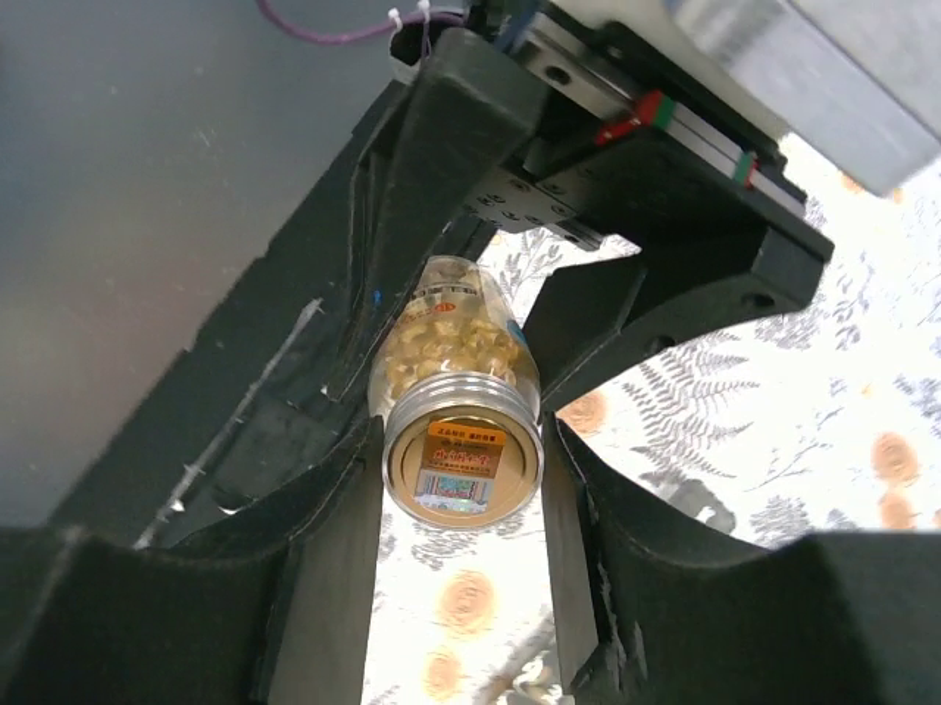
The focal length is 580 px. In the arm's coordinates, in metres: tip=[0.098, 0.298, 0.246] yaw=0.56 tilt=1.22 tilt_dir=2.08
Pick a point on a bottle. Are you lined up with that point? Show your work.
Bottle: pixel (456, 378)
Where the gripper would land if lowered vertically: (419, 512)
Offset right in the image ≈ -0.004 m
Offset up in the image ≈ 0.011 m
Image right, in the arm's axes = (cos(yaw), sin(yaw)) = (cos(0.56), sin(0.56)) = (0.847, 0.531)
Image up, in the arm's axes = (-sin(yaw), cos(yaw)) = (-0.531, 0.847)
Move = offset right × image right + offset up × image up = -0.004 × (0.847, 0.531) + 0.011 × (-0.531, 0.847) = (-0.009, 0.007) m
Target = tip + move = (0.098, 0.298) + (-0.009, 0.007) = (0.089, 0.305) m
Length of the move = √((-0.009)² + 0.007²) = 0.011 m
Lined up (within 0.02 m)? 0.011 < 0.02, so yes
